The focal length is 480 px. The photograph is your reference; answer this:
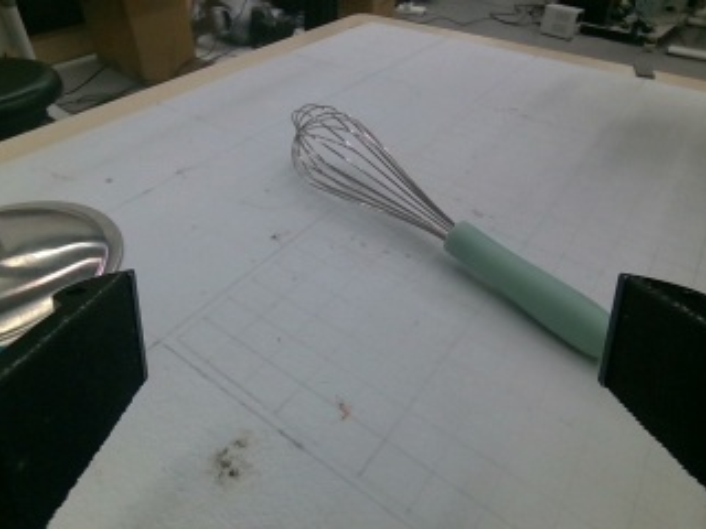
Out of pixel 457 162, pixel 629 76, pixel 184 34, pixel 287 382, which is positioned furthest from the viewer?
pixel 184 34

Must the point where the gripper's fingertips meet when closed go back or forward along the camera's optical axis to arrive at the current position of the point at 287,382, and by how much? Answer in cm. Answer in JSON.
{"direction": "forward", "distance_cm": 12.0}

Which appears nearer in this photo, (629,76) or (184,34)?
(629,76)

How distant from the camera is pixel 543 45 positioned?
2662 millimetres

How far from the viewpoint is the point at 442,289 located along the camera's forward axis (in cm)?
29.1

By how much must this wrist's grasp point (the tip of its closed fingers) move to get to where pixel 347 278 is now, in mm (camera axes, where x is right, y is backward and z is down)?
(-7, -179, 1)

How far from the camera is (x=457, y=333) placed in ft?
0.867

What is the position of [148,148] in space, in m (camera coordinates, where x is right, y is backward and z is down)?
(-0.177, -0.405, -0.101)

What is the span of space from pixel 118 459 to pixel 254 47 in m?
2.544

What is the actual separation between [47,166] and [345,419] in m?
0.330

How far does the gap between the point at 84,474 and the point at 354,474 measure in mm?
112

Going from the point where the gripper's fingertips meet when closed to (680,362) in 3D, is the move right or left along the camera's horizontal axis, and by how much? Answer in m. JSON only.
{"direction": "right", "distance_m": 0.049}

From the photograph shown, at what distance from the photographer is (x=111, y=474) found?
19.4 cm

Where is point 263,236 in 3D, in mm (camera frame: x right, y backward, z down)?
(-60, -320, -19)

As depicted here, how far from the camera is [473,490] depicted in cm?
20.0

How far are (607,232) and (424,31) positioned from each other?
50.2cm

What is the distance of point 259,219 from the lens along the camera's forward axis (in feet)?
1.100

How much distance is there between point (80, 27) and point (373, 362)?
107.75 inches

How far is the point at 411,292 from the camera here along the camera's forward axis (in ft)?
0.942

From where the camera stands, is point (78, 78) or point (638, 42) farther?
point (638, 42)

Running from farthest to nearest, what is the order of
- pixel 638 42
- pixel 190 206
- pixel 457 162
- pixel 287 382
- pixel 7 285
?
pixel 638 42, pixel 457 162, pixel 190 206, pixel 7 285, pixel 287 382

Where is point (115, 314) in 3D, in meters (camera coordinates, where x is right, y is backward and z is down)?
(-0.042, -0.081, 0.009)

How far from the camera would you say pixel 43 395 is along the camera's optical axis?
0.061 meters

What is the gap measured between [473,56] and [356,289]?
0.461 metres

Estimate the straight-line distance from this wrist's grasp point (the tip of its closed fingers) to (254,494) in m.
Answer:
0.124

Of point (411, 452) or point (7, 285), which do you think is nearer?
point (411, 452)

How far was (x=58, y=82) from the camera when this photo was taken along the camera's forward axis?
1081 millimetres
